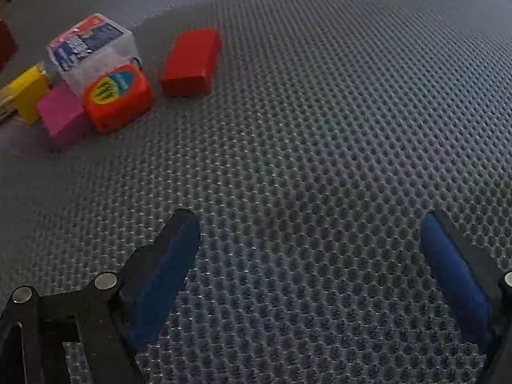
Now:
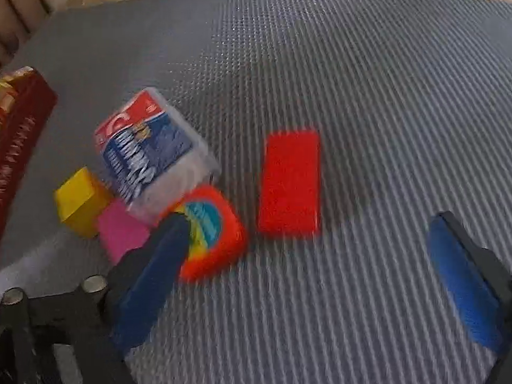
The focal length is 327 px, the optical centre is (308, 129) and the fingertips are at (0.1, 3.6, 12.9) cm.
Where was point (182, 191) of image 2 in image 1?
[109, 70]
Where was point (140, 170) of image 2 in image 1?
[79, 53]
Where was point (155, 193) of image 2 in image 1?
[88, 70]
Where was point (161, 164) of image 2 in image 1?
[95, 46]
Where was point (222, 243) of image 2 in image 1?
[130, 92]
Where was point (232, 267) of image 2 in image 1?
[139, 117]
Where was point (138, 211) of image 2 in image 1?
[74, 85]
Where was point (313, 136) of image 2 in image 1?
[213, 31]
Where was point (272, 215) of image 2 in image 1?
[172, 73]
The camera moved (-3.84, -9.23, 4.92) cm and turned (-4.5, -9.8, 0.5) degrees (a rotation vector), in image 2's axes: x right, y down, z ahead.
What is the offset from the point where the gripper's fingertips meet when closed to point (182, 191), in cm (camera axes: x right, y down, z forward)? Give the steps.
Match in image 1: (109, 70)
Lens distortion: too large to triangulate
Depth by eye ~ 16.3 cm
Right of the camera ~ -6.7 cm
Down from the camera ~ 3.3 cm
From the fingertips = (right, down, depth) - fingertips = (-6.7, 3.3, 16.3) - (0.1, 3.6, 12.9) = (-6.8, -0.3, 3.4) cm
Between the fingers? no
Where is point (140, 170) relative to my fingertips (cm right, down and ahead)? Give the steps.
Match in image 1: (79, 53)
Lens distortion: too large to triangulate
Depth by eye ~ 16.3 cm
Right of the camera ~ -9.3 cm
Down from the camera ~ 2.3 cm
From the fingertips = (right, down, depth) - fingertips = (-9.3, 2.3, 16.3) - (0.1, 3.6, 12.9) = (-9.4, -1.3, 3.4) cm
Between the fingers? no
